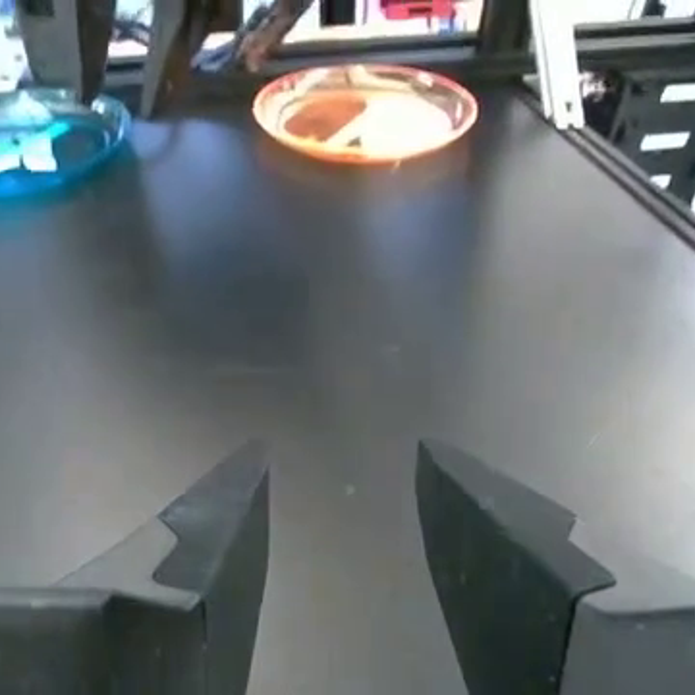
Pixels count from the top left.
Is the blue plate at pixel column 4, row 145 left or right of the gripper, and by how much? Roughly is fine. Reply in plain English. 8 in left to line up with the blue plate at pixel column 4, row 145.
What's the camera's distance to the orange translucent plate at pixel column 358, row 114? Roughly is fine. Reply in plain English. About 18 in from the camera.
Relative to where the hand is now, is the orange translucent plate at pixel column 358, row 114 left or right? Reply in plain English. Right, no doubt.
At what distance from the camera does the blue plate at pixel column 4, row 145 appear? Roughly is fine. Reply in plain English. Roughly 17 in.
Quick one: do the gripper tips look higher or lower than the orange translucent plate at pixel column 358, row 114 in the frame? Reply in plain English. In the frame, the gripper tips appear lower than the orange translucent plate at pixel column 358, row 114.
